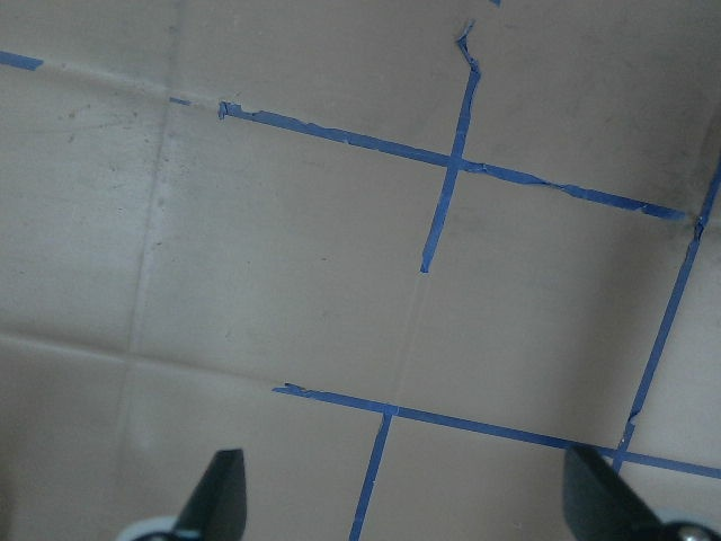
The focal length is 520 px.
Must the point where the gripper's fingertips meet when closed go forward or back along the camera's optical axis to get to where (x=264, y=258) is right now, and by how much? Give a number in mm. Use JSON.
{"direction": "forward", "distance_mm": 309}

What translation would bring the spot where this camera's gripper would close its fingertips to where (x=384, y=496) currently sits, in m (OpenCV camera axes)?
(0.006, 0.169, 0.358)

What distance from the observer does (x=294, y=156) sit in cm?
45.3

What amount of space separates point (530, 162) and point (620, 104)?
3.62 inches

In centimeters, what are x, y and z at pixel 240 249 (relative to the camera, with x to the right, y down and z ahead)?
(-11.4, -1.5, 46.6)

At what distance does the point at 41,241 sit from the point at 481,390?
1.393ft

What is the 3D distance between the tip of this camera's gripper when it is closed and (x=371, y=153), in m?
0.335

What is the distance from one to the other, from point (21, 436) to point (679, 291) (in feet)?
2.096

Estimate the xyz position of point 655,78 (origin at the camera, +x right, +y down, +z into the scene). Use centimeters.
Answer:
(25.0, -16.4, 45.1)

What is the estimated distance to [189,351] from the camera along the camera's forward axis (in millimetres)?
483

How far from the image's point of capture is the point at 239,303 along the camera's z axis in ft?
1.562

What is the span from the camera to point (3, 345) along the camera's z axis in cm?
47.7

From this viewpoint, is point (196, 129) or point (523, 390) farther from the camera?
point (523, 390)

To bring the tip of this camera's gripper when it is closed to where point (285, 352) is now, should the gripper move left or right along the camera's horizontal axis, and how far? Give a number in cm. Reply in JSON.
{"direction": "left", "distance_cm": 8.7}

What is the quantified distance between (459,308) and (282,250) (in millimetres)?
171

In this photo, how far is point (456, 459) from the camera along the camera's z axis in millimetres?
513

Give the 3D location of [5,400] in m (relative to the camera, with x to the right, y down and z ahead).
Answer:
(-0.341, 0.126, 0.487)

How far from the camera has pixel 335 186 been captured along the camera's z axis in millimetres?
458

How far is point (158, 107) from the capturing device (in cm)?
44.1

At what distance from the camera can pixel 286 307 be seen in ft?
1.567

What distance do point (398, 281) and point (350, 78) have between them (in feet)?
0.596

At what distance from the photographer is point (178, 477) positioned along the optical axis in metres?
0.507

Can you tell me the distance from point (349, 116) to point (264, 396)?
0.269m

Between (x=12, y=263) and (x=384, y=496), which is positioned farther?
(x=384, y=496)
